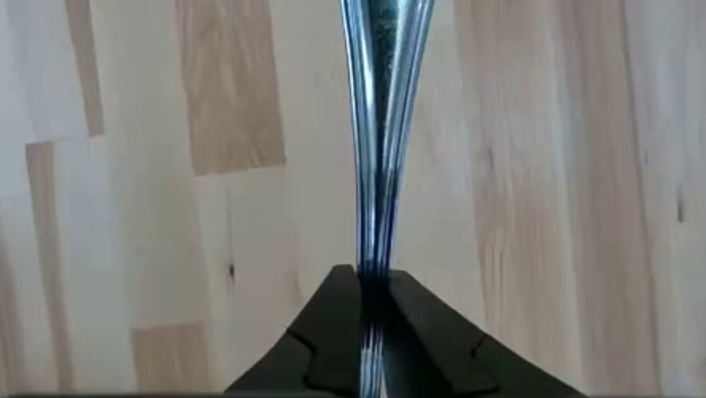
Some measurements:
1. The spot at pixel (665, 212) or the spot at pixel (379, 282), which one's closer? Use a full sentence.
Comparing the spot at pixel (379, 282) with the spot at pixel (665, 212), the nearer to the camera is the spot at pixel (379, 282).
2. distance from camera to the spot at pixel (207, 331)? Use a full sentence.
The spot at pixel (207, 331) lies at roughly 0.256 metres from the camera.
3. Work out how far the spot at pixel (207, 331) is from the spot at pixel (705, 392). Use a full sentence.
The distance from the spot at pixel (207, 331) to the spot at pixel (705, 392) is 0.241 metres.
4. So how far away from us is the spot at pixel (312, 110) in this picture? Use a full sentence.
From where the picture was taken, the spot at pixel (312, 110) is about 0.251 metres away.
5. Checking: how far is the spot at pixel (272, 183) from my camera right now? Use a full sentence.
The distance between the lens and the spot at pixel (272, 183) is 0.252 metres.
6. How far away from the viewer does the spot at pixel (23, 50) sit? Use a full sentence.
The spot at pixel (23, 50) sits 0.254 metres from the camera.
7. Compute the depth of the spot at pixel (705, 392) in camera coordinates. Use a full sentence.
Relative to the camera, the spot at pixel (705, 392) sits at a depth of 0.250 metres.
